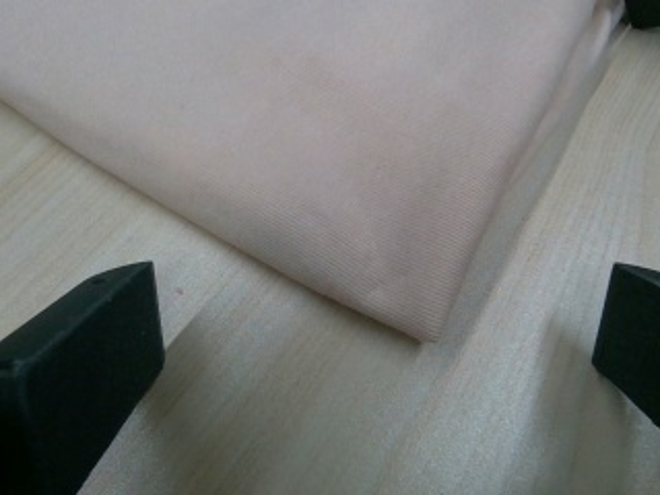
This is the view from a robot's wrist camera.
Need depth of point column 215, row 438 from the camera. Use millimeters.
Answer: 91
Say whether point column 529, row 279 sits closer to the lens than point column 586, row 58 does. Write 1 for yes and 0 for no.
Answer: 1
Check: point column 510, row 89 nearer than 170mm to camera? Write 1 for yes and 0 for no.
Answer: 1
